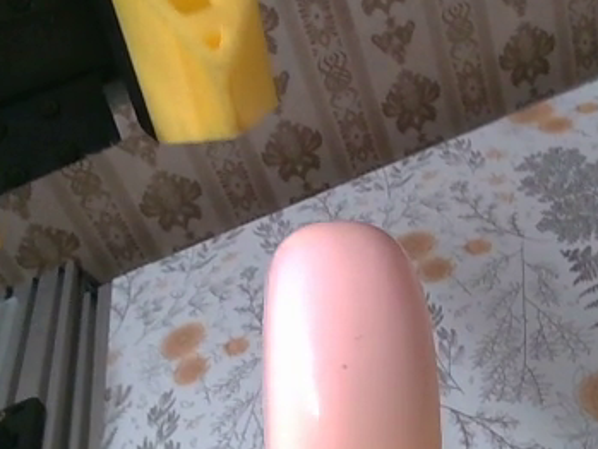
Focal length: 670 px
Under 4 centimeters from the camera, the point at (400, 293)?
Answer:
No
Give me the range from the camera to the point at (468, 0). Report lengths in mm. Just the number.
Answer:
702
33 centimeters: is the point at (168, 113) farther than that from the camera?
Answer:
No
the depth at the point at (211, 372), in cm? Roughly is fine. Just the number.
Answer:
51
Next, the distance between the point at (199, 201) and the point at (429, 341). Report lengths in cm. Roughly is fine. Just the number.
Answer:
67
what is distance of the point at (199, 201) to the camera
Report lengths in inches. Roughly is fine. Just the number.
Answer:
29
